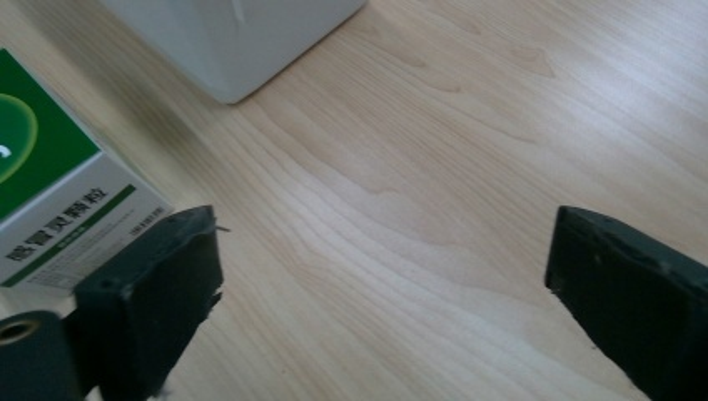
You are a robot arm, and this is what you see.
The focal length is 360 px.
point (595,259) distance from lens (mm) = 76
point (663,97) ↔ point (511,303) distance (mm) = 207
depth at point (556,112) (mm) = 264
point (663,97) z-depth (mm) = 273
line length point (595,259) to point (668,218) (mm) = 222
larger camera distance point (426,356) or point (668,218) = point (668,218)
